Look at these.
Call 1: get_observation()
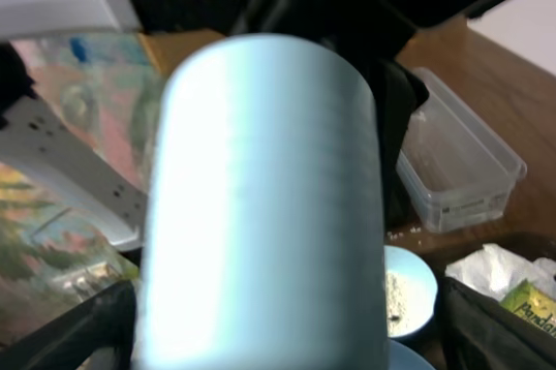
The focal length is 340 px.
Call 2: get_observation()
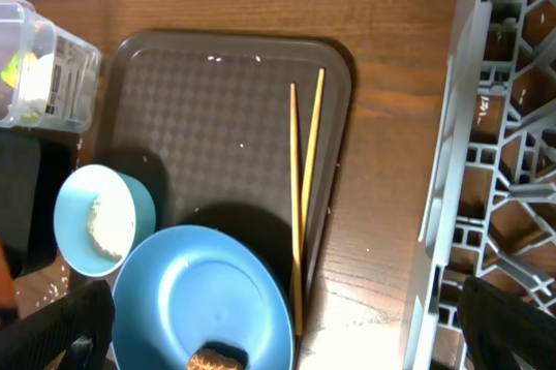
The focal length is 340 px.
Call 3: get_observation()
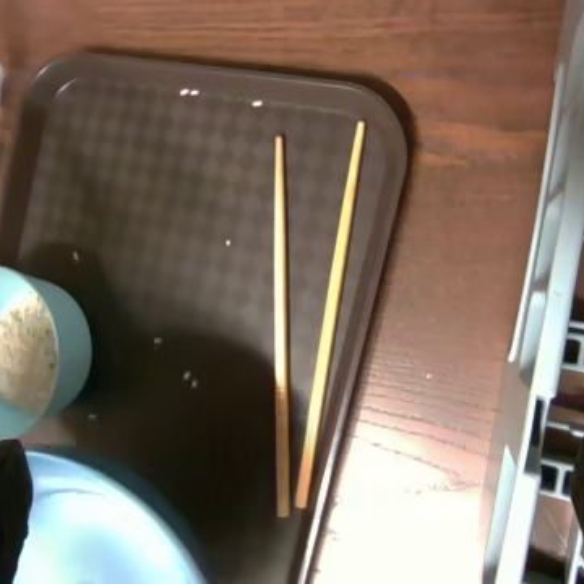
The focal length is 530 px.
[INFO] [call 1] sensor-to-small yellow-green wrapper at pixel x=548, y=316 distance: 0.37 metres
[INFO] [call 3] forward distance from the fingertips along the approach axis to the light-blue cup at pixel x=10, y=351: 0.27 metres
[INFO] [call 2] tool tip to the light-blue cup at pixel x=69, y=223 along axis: 0.26 metres
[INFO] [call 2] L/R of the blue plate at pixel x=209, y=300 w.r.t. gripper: Left
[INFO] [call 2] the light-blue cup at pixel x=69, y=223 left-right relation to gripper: Left
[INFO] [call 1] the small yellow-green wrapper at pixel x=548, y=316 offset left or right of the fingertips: 0.29 metres right
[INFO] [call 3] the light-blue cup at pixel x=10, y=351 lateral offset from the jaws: 0.23 metres left
